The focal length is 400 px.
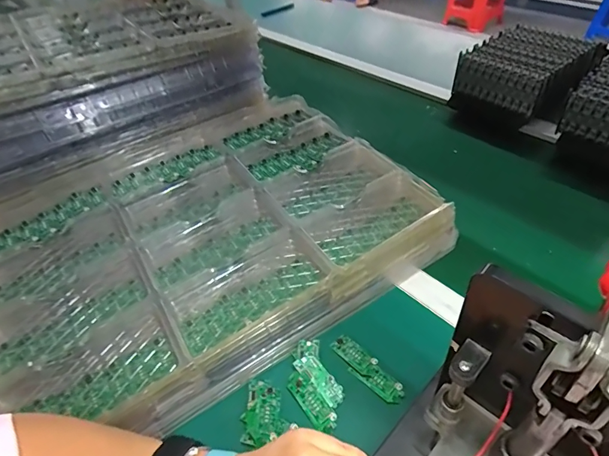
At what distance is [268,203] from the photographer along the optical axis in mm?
556

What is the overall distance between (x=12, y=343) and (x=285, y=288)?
301mm

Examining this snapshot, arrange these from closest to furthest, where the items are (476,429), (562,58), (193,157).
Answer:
(476,429), (193,157), (562,58)

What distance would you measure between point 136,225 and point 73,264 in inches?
3.62

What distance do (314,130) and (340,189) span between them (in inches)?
6.06

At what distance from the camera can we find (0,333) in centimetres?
46.0

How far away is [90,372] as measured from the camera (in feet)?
1.346

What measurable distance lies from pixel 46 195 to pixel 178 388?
1.309ft

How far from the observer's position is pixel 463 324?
0.244 m

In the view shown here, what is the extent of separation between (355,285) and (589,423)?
29.7 centimetres

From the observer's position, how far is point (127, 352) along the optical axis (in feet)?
1.379

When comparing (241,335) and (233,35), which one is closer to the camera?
(241,335)

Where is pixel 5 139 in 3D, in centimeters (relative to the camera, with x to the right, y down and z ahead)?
(-45.4, -13.5, 61.8)

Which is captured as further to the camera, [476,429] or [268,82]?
[268,82]

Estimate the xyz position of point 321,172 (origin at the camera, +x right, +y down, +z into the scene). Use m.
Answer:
(0.026, -0.081, 0.591)

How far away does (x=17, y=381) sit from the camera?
1.338 feet

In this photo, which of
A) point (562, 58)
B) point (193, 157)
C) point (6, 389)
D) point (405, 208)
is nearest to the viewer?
point (6, 389)

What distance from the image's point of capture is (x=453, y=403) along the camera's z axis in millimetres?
259

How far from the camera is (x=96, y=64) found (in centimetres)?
63.8

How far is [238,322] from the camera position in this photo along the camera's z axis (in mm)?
436

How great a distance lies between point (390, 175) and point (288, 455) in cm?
38.7

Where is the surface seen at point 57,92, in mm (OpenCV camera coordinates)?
(-375, -206, 617)

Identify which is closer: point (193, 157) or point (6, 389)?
point (6, 389)
